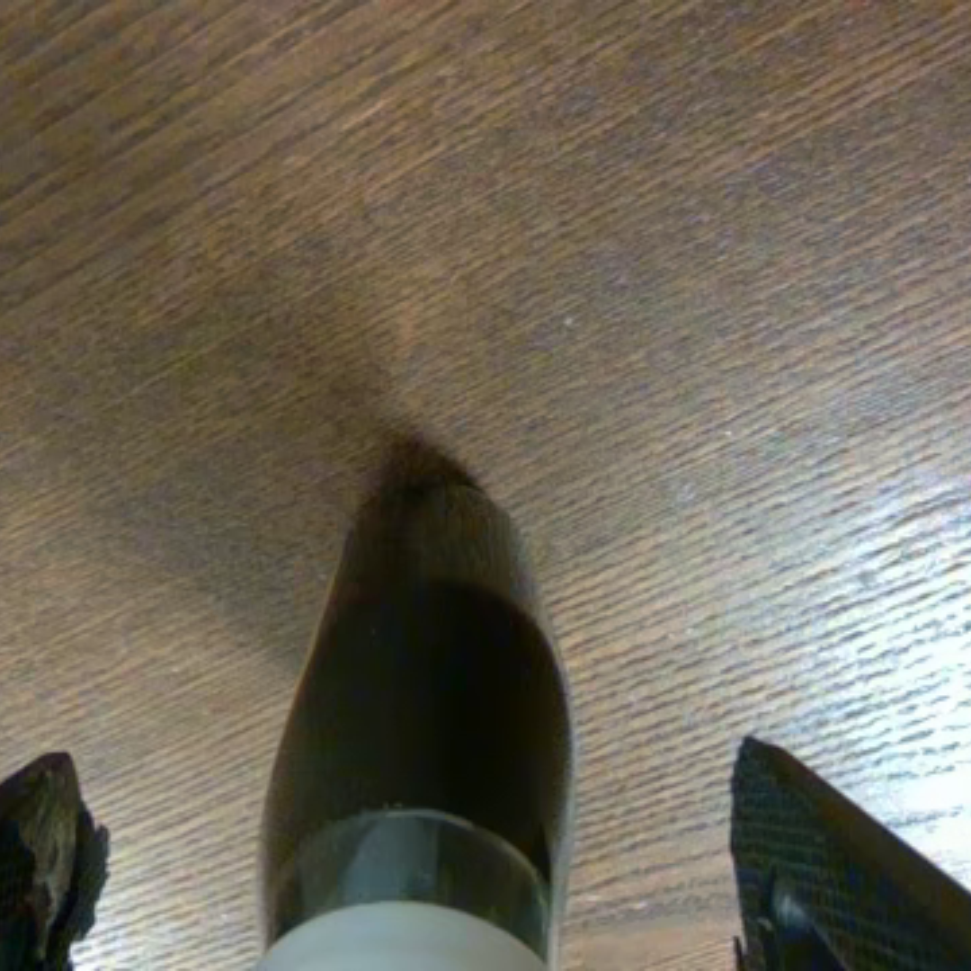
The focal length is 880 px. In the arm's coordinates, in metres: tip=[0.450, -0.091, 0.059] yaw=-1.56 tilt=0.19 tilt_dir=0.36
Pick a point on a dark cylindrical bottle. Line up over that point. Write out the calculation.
Dark cylindrical bottle: pixel (443, 864)
Going straight down, the gripper lands at: (397, 582)
Offset right in the image ≈ 0.007 m
Offset up in the image ≈ 0.010 m (as if seen from straight overhead; perspective puts the point's pixel below the landing spot)
Image right, in the arm's axes = (cos(yaw), sin(yaw)) = (cos(-1.56), sin(-1.56)) = (0.011, -1.000)
Image up, in the arm's axes = (-sin(yaw), cos(yaw)) = (1.000, 0.011)
Move = offset right × image right + offset up × image up = 0.007 × (0.011, -1.000) + 0.010 × (1.000, 0.011) = (0.010, -0.007) m
Target = tip + move = (0.450, -0.091) + (0.010, -0.007) = (0.460, -0.098) m
Length of the move = √(0.010² + (-0.007)²) = 0.012 m
Already lined up (within 0.02 m)? 0.012 < 0.02, so yes
